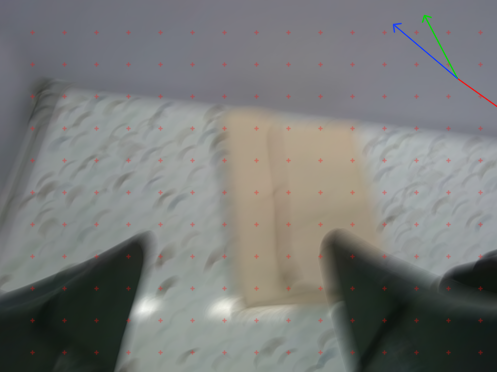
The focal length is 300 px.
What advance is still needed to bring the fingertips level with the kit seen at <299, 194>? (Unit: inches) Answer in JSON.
{"answer_in": 9.8}

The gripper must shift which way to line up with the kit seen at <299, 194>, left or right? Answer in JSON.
{"answer": "right"}

